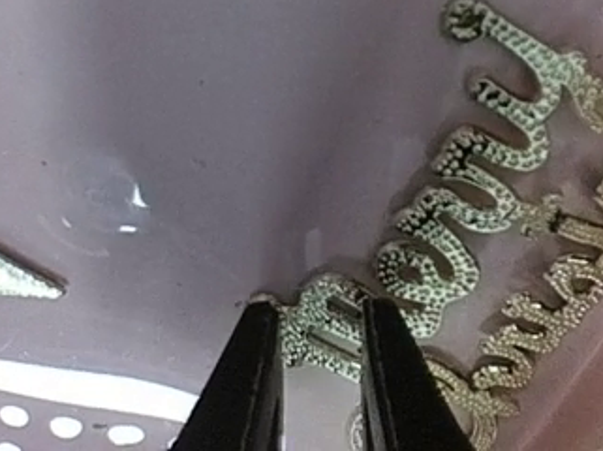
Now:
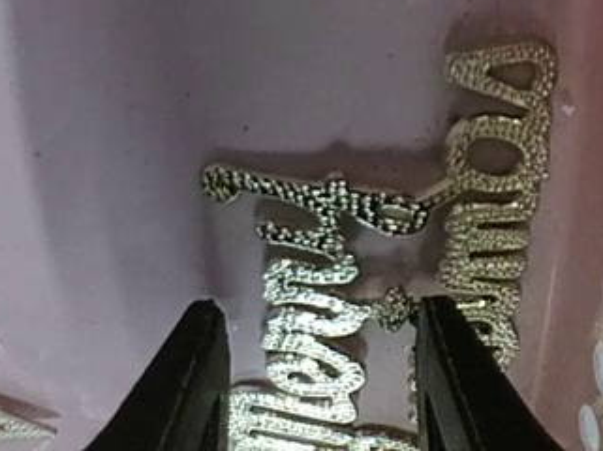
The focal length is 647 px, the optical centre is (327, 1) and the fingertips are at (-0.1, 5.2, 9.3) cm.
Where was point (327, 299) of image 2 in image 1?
[497, 186]
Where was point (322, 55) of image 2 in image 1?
out of view
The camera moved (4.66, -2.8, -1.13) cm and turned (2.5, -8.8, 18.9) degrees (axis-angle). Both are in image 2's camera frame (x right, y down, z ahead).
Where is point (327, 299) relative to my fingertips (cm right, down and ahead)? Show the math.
Same point in image 1: (497, 186)
Lens distortion: large, but it mostly cancels out here
Corrected for the turn = (497, 186) rotated by (-2.5, 8.8, -18.9) degrees = (671, 142)
Shift in x = 671 − 327 = 344 px
Pixels from centre = 671 − 327 = 344 px
Depth = (focal length × move right − pixels from centre × move ahead) ÷ shift = (647 × 4.66 − 344 × (-1.13)) ÷ 344 = (3015.02 − (-388.72)) ÷ 344 = 3403.74 ÷ 344 = 9.9 cm
Right of the camera ≈ 0.0 cm
Down from the camera ≈ 4.9 cm
From the fingertips = (right, down, depth) − fingertips = (0.0, 4.9, 9.9) − (-0.1, 5.2, 9.3) = (0.1, -0.3, 0.6) cm
Between the fingers? maybe
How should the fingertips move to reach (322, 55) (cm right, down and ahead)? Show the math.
Same point in image 1: out of view, so can't triangulate
Estimated depth ≈ 8.7 cm
Right of the camera = (x − centre x) × depth ÷ focal length = (322 − 327) × 8.7 ÷ 647 = -0.1 cm
Down from the camera = (y − centre y) × depth ÷ focal length = (55 − 1) × 8.7 ÷ 647 = 0.7 cm
From the fingertips = (right, down, depth) − fingertips = (-0.1, 0.7, 8.7) − (-0.1, 5.2, 9.3) = (0.0, -4.5, -0.6) cm
Between the fingers? no
